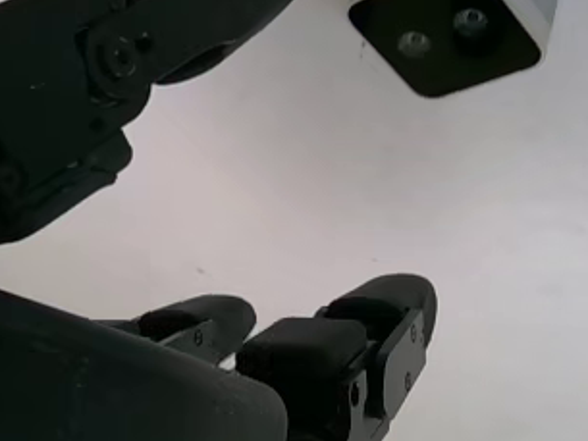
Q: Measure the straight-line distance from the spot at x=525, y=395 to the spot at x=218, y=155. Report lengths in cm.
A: 23.9 centimetres.
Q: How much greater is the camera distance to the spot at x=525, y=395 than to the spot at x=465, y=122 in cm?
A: 18.2 centimetres.
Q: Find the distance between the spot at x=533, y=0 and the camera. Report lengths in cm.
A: 20.1 centimetres.
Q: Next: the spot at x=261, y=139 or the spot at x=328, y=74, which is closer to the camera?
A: The spot at x=328, y=74.
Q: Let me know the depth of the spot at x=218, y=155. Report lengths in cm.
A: 34.5 centimetres.
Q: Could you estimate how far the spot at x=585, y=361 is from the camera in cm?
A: 39.1 centimetres.
